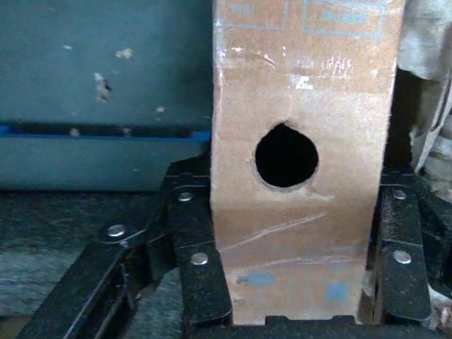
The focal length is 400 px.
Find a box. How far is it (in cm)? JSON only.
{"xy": [301, 94], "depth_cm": 10.7}
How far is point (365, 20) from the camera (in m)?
0.104
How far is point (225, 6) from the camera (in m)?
0.099
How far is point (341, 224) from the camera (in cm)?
11.8
